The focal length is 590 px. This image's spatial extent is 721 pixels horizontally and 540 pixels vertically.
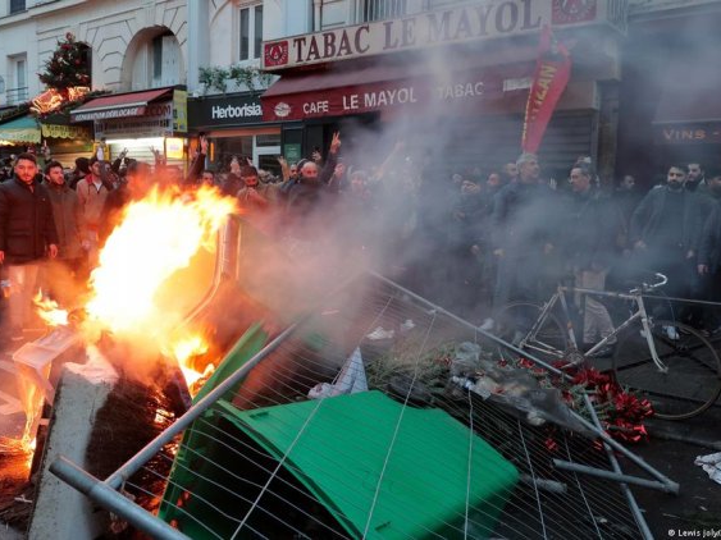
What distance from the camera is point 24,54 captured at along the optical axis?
20.1 meters

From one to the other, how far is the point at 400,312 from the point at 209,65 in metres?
11.7

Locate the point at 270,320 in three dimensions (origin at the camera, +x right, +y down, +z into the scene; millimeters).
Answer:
(-504, 284, 3330)

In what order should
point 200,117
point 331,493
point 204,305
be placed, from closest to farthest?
point 331,493 < point 204,305 < point 200,117

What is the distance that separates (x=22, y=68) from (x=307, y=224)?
1911 centimetres

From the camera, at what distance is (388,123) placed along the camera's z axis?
33.8 ft

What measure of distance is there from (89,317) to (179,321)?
0.47m

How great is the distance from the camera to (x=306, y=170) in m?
6.69

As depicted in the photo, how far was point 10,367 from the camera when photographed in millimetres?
5274

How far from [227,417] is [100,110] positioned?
15.3 m

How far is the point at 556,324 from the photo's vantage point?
18.5 feet

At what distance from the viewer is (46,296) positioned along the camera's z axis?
7.00m

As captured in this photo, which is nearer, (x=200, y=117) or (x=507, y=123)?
(x=507, y=123)

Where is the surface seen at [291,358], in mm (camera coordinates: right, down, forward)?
(-407, 523, 3484)

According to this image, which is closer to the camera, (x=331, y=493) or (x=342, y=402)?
(x=331, y=493)

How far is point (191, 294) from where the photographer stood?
11.4 ft

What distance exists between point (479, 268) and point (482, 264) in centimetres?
6

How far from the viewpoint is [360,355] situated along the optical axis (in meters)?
3.64

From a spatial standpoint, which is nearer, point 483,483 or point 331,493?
point 331,493

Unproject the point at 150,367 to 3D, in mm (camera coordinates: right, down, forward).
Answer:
(-1067, 498, 3001)

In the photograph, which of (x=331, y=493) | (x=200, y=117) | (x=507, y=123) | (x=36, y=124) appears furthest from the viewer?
(x=36, y=124)

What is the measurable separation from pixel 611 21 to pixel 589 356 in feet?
17.0

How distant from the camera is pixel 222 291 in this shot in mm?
3314
